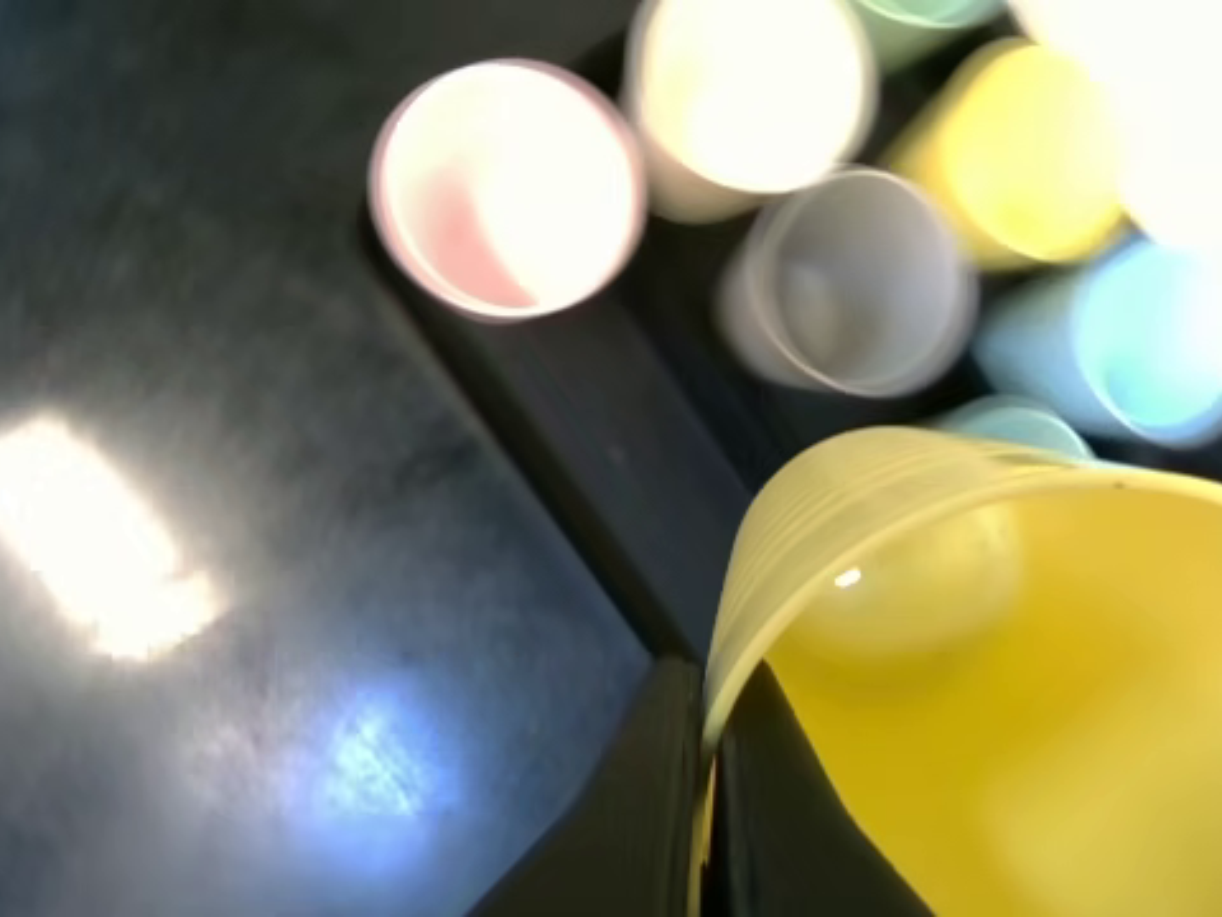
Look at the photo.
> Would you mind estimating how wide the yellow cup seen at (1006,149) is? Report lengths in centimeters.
About 7.9 centimeters across.
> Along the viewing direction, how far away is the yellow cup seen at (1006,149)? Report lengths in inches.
Its depth is about 11.1 inches.
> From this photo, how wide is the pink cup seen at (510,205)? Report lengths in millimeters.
Around 77 millimeters across.
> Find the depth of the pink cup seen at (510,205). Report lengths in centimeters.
Around 25.9 centimeters.
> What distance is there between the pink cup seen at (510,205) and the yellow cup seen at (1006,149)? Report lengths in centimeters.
About 16.9 centimeters.
